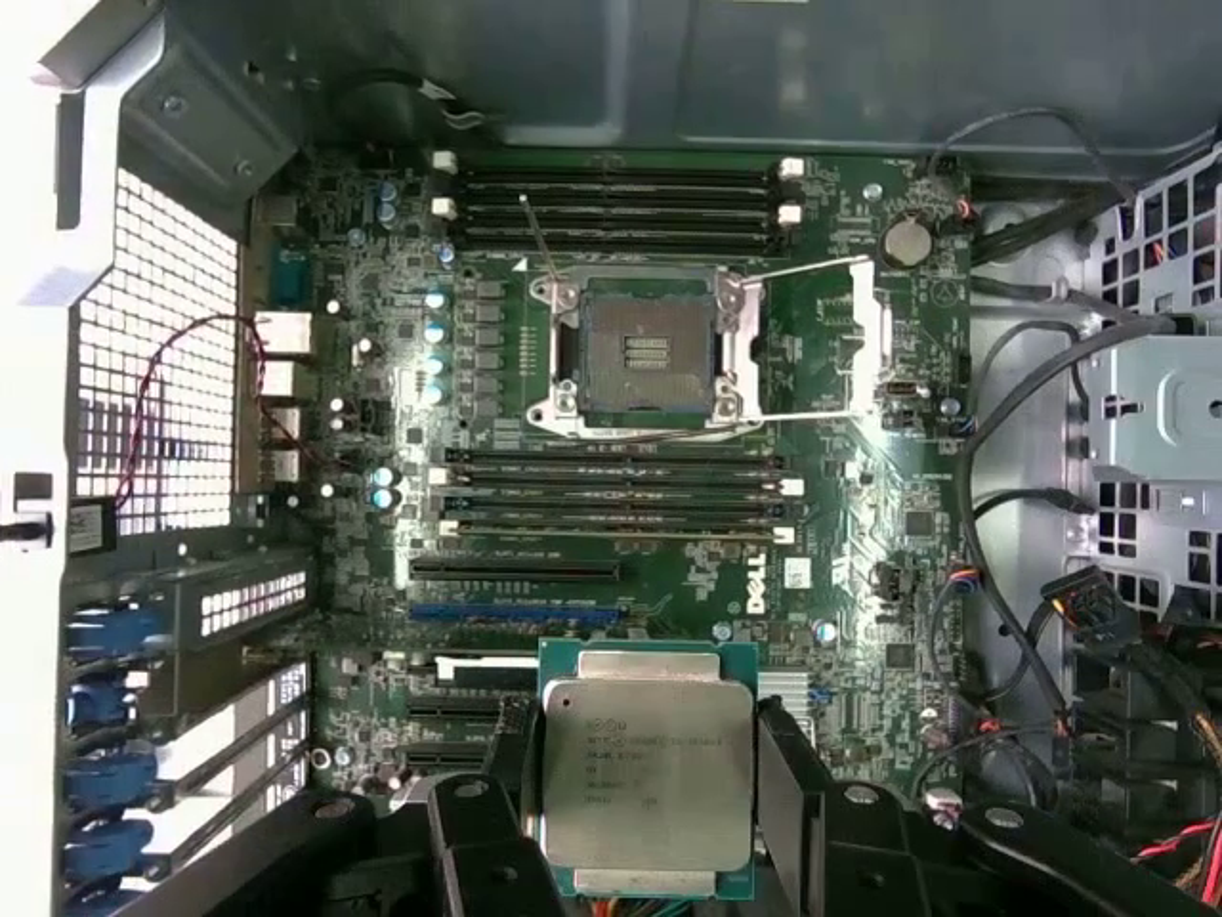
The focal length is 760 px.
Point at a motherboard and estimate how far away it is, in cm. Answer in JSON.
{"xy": [642, 396], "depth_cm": 33.1}
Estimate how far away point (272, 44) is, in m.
0.26
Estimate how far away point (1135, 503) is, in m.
0.31
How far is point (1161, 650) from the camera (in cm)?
25.3
